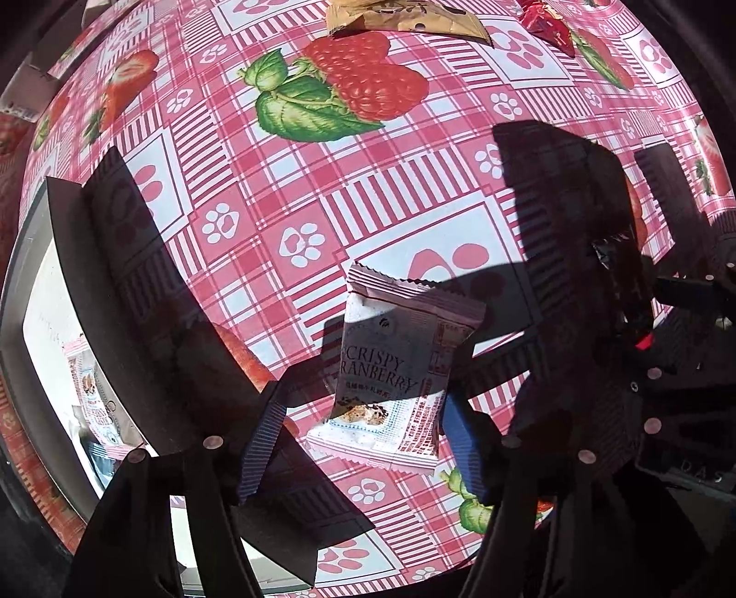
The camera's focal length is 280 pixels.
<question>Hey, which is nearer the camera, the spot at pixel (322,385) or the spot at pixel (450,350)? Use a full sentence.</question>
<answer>The nearer to the camera, of the spot at pixel (322,385) and the spot at pixel (450,350), is the spot at pixel (450,350).</answer>
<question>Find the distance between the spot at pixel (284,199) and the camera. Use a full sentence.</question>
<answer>From where the picture was taken, the spot at pixel (284,199) is about 13.9 cm away.</answer>
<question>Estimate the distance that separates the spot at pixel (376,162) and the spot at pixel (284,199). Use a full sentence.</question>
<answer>The straight-line distance between the spot at pixel (376,162) and the spot at pixel (284,199) is 5.3 cm.</answer>
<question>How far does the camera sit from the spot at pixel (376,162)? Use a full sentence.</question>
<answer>The distance from the camera to the spot at pixel (376,162) is 13.8 cm.</answer>
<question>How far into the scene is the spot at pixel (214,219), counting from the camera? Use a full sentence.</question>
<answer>The depth of the spot at pixel (214,219) is 14.0 cm.</answer>
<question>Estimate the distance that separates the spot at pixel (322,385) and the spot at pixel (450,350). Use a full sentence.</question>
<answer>Measured in 3D, the distance from the spot at pixel (322,385) to the spot at pixel (450,350) is 7.0 cm.</answer>
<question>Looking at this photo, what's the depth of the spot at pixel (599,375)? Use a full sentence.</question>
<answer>Seen from the camera, the spot at pixel (599,375) lies at a depth of 15.1 cm.</answer>
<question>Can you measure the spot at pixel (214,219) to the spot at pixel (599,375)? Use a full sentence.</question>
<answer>The spot at pixel (214,219) and the spot at pixel (599,375) sit about 27.7 cm from each other.</answer>
